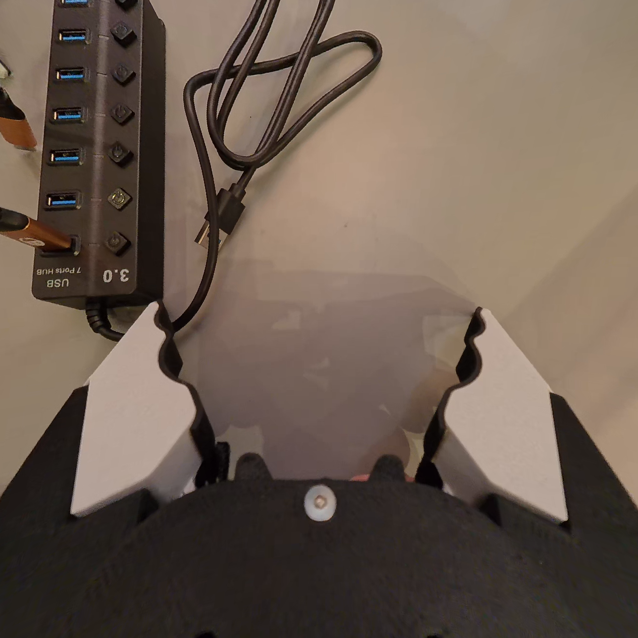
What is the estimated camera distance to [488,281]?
14.3 cm

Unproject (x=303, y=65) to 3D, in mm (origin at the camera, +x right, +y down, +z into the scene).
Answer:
(-8, -126, 133)

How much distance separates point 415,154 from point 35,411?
0.240 m

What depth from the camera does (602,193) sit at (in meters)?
0.150

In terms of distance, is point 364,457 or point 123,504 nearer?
point 123,504

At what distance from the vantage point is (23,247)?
14.2 centimetres

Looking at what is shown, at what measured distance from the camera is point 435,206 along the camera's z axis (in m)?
0.149

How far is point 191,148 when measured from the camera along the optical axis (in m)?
0.152

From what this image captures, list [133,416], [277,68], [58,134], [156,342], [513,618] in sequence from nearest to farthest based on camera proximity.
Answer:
[513,618], [133,416], [156,342], [58,134], [277,68]

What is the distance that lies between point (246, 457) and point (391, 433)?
0.093 metres

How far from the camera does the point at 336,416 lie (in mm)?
133

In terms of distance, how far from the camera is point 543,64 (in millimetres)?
161

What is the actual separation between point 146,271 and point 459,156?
0.178 metres

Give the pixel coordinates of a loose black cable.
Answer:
(221, 210)

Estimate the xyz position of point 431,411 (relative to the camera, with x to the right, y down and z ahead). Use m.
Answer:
(0.056, 0.046, 0.134)

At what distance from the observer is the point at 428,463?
129 millimetres

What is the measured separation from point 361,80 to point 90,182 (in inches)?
6.16

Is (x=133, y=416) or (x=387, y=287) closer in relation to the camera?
(x=133, y=416)
